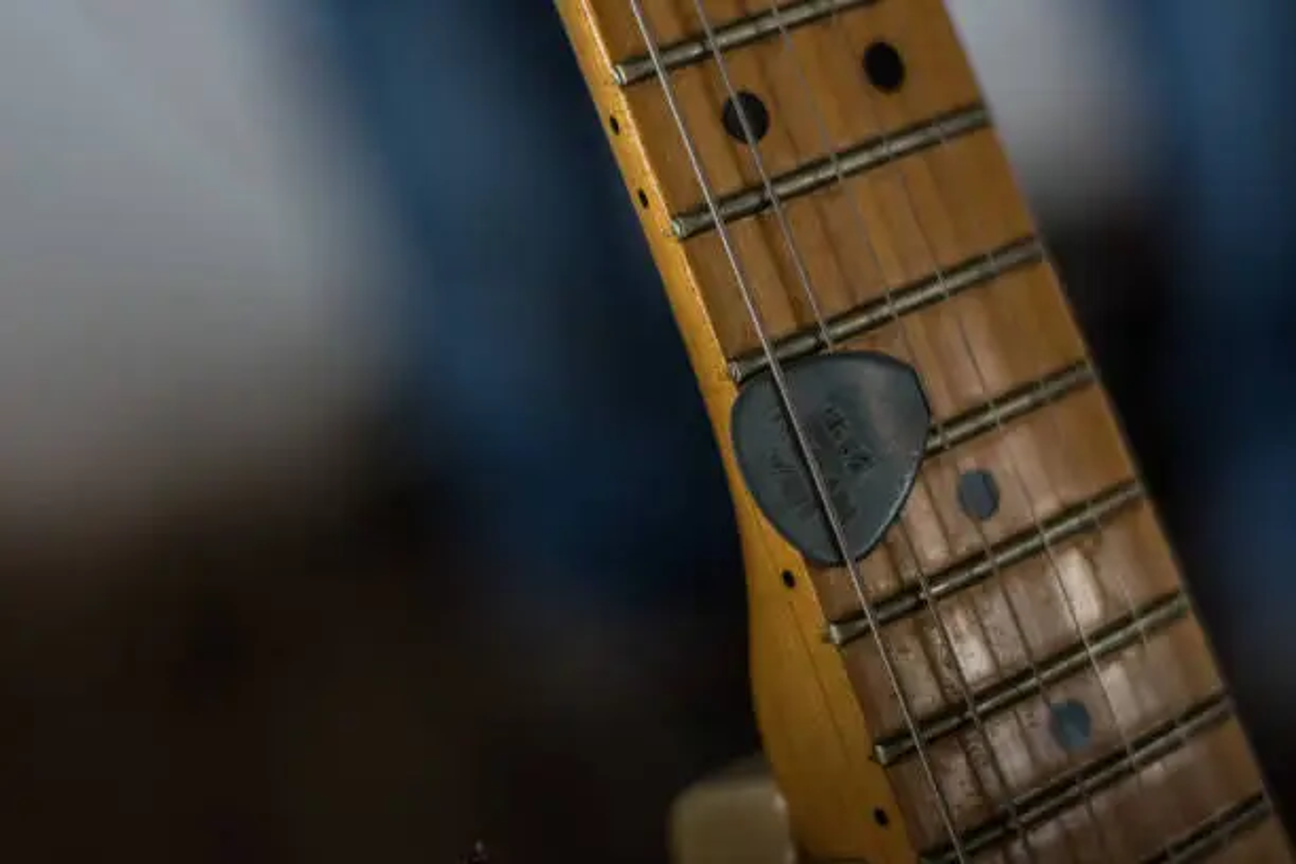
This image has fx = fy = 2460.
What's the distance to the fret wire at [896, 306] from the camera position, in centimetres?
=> about 37.2cm
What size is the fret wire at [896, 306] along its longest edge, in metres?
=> about 0.051m
